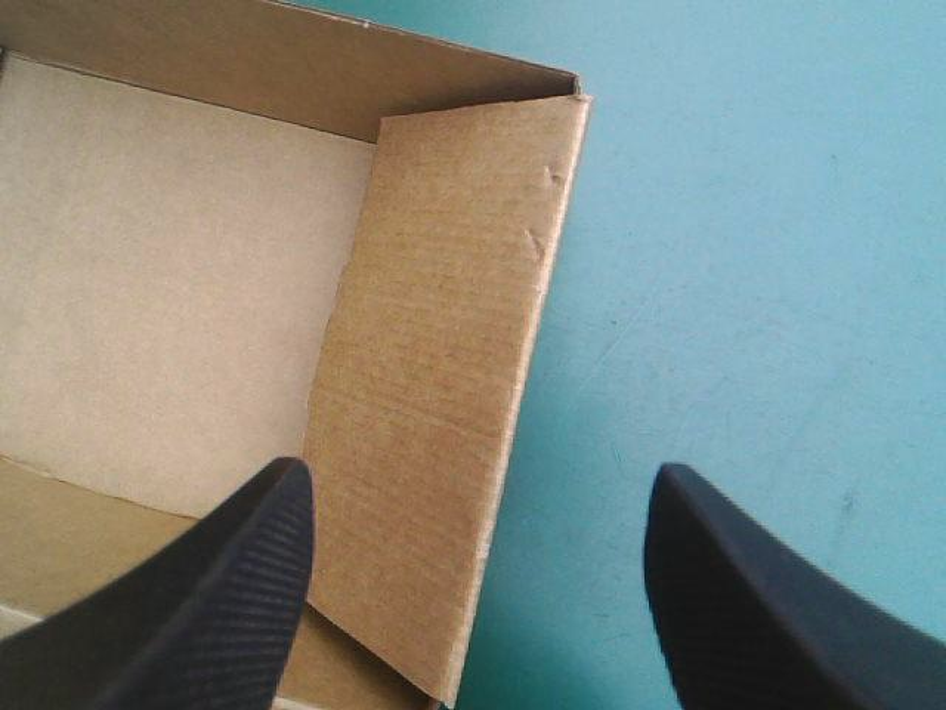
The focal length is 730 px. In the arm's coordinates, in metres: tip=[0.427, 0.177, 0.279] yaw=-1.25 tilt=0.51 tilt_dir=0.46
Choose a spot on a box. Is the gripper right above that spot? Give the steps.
Box: at (281, 215)
Going straight down, the gripper lands at: (497, 478)
Error right in the image ~ -0.098 m
Error up in the image ~ 0.103 m
Image right, in the arm's axes = (cos(yaw), sin(yaw)) = (cos(-1.25), sin(-1.25)) = (0.315, -0.949)
Image up, in the arm's axes = (-sin(yaw), cos(yaw)) = (0.949, 0.315)
Move = error right * image right + error up * image up = -0.098 * (0.315, -0.949) + 0.103 * (0.949, 0.315) = (0.067, 0.125) m
Target = tip + move = (0.427, 0.177) + (0.067, 0.125) = (0.494, 0.302) m
Length of the move = sqrt(0.067**2 + 0.125**2) = 0.142 m
Lined up (within 0.02 m)? 0.142 >= 0.02, so no
